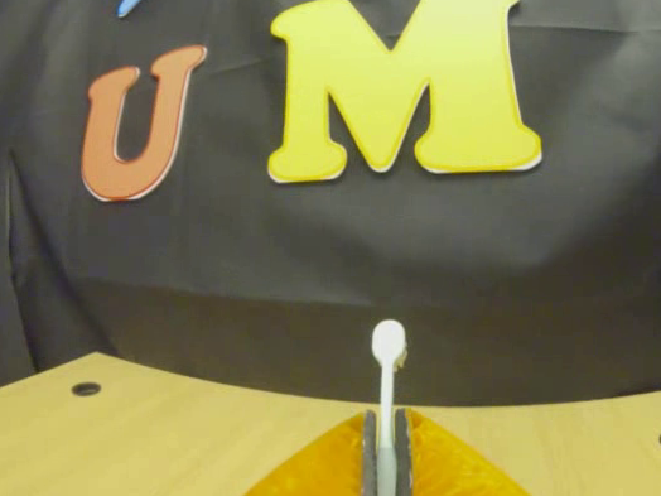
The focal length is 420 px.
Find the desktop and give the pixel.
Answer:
(88, 477)

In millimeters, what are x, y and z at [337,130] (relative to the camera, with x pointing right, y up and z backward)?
(6, 174, -513)

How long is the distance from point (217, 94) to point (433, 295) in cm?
47.6

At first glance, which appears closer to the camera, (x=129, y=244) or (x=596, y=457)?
(x=596, y=457)

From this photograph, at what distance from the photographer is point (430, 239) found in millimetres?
466

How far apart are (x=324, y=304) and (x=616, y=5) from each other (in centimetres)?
60.8

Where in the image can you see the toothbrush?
[386,377]

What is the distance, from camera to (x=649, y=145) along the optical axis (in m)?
0.347

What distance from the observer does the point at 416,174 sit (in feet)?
1.559

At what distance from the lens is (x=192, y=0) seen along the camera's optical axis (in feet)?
2.075

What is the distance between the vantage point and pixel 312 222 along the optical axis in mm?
519

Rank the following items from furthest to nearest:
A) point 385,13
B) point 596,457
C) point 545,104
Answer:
1. point 385,13
2. point 545,104
3. point 596,457

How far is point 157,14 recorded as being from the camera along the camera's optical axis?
0.667 metres

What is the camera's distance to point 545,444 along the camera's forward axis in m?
0.371

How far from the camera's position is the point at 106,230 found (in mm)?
670

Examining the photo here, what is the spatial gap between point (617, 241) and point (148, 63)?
2.798 ft

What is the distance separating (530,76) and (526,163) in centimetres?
13.0

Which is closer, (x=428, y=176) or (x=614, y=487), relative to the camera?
(x=614, y=487)

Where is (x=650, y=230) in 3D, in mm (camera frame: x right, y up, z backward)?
(365, 21, -362)
